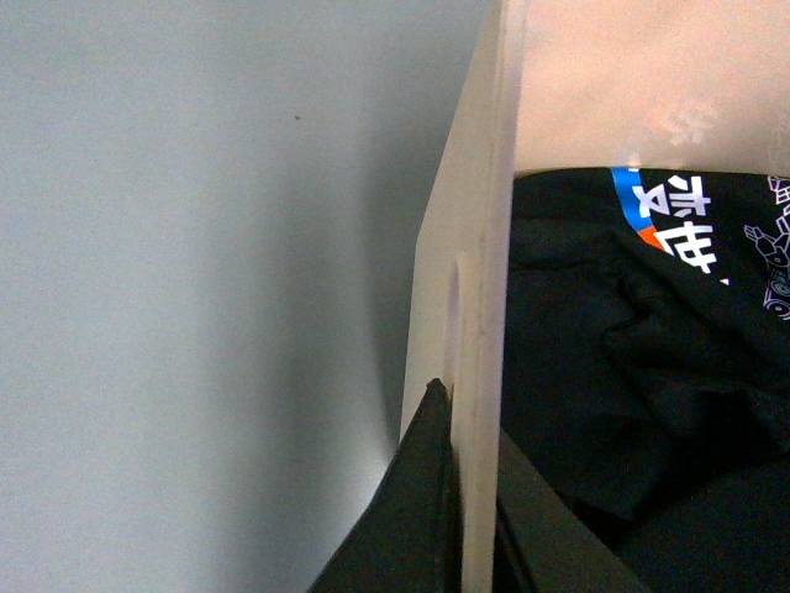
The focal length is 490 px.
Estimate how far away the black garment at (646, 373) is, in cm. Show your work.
Actual span: about 18.6 cm
Edges: (646, 171), (646, 523)
Apparent span = 523 - 171 = 352 px
Depth = focal length * actual span / apparent span = 490 * 18.6 / 352 = 25.9 cm
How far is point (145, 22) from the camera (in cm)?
34.5
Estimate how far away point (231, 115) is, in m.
0.340
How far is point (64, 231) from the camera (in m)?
0.327
